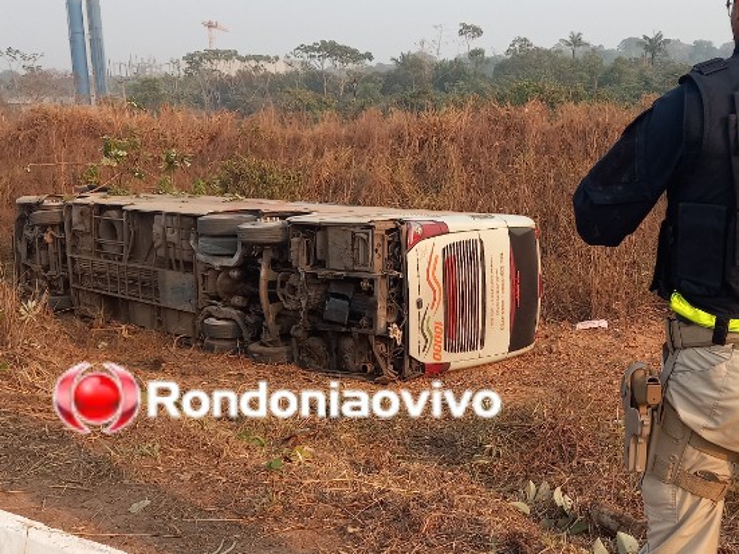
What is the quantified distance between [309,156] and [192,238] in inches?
289

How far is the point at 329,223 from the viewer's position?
24.2 ft

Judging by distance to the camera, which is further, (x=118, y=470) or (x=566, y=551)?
(x=118, y=470)

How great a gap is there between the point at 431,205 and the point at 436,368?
6279 mm

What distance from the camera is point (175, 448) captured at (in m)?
5.26

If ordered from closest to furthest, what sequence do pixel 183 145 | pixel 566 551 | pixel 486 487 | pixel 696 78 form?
pixel 696 78 → pixel 566 551 → pixel 486 487 → pixel 183 145

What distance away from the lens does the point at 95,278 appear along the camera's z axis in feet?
32.9

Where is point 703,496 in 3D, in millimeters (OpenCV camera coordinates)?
(783, 516, 2251)

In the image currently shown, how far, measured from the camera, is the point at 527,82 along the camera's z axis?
724 inches

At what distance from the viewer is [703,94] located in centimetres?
218

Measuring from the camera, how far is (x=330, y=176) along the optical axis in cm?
1443

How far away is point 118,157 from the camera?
14412 mm

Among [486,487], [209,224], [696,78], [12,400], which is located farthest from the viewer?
[209,224]

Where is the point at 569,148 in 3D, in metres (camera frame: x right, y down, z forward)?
(2.75, -1.77, 13.64)

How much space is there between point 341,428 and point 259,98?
85.1ft

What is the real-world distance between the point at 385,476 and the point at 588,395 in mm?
2072

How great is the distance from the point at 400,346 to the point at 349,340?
55 centimetres

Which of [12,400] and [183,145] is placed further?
[183,145]

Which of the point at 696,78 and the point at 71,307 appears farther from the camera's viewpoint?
the point at 71,307

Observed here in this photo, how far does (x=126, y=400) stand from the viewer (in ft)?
19.8

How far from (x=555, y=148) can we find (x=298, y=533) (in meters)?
10.5

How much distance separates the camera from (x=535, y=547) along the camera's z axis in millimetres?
3682

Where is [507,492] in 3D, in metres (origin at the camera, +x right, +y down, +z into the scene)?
(0.67, 1.04, 4.73)
